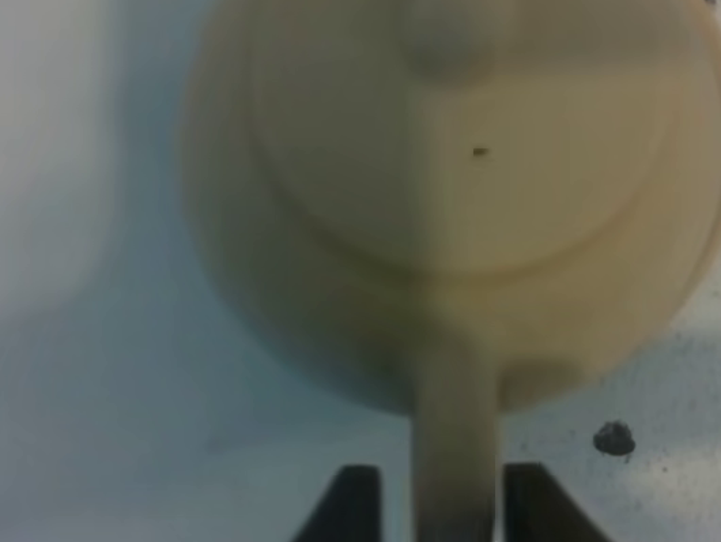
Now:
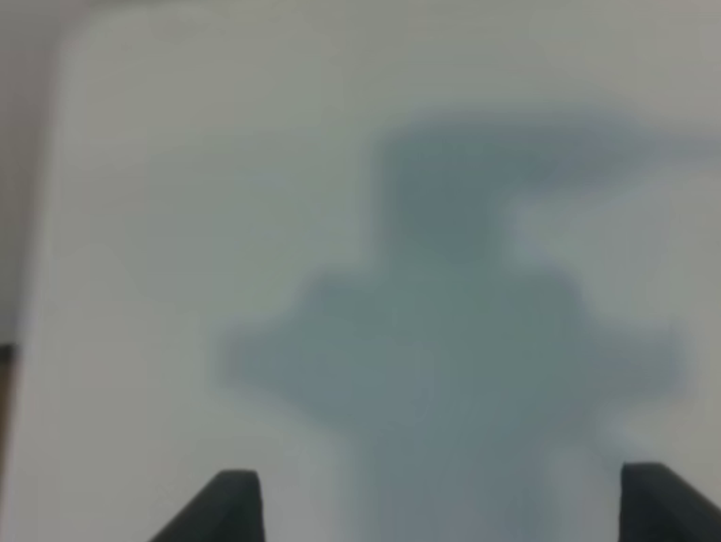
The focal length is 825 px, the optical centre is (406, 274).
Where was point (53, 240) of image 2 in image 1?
out of view
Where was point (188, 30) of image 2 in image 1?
out of view
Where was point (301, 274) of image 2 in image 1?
out of view
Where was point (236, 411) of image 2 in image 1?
out of view
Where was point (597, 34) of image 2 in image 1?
out of view
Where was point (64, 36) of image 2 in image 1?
out of view
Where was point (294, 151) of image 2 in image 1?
out of view
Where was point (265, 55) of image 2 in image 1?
out of view
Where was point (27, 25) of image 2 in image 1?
out of view
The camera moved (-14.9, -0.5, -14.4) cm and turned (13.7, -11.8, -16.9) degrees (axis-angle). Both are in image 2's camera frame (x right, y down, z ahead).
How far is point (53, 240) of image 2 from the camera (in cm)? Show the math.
In image 1: out of view, so can't triangulate
Depth by eye ≈ 40.4 cm
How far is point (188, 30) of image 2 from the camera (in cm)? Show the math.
In image 1: out of view, so can't triangulate
Depth by eye ≈ 43.6 cm
